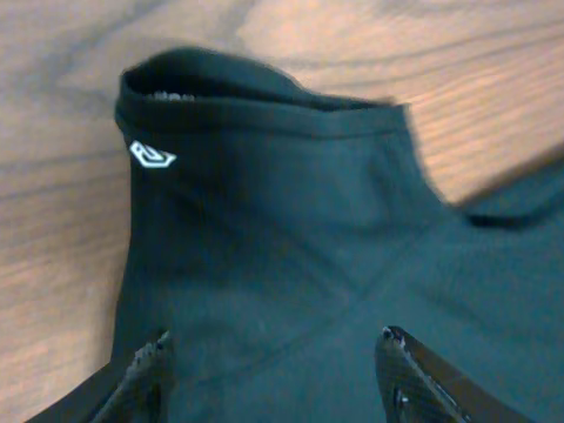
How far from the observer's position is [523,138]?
0.23m

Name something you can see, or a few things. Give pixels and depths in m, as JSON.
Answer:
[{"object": "white emblem", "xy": [152, 158], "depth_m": 0.178}, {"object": "high collar", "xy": [249, 100], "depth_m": 0.189}]

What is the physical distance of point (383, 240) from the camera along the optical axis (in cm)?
19.5

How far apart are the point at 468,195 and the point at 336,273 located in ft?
0.30

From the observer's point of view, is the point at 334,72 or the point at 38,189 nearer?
the point at 38,189

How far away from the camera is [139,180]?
177mm

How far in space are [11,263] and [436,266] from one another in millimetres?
202

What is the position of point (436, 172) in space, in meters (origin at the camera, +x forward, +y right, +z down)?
(0.212, 0.086, -0.022)

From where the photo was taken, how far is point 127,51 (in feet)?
0.62

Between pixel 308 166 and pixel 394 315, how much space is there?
86 mm

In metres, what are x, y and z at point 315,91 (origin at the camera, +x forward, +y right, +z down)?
(0.206, 0.018, -0.065)

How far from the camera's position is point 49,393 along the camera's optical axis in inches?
6.16

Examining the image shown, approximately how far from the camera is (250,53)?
0.663 ft

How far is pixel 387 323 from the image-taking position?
18.9 centimetres

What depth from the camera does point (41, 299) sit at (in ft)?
0.53

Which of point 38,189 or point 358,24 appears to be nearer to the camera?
point 38,189

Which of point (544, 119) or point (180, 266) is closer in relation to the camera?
point (180, 266)

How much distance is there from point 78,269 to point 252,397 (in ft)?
0.32
